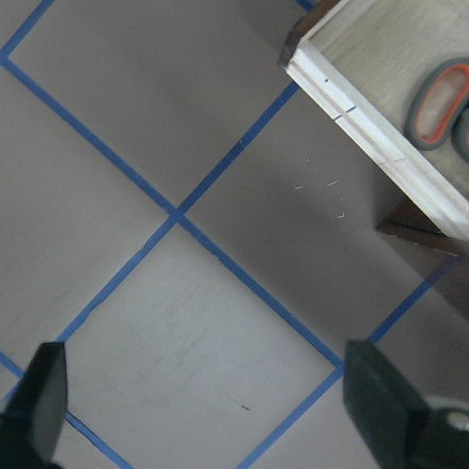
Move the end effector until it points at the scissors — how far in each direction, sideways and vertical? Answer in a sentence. You'd go 20.6 centimeters right and 11.9 centimeters up.
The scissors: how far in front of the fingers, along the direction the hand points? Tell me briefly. 21.9 centimeters from the fingertips.
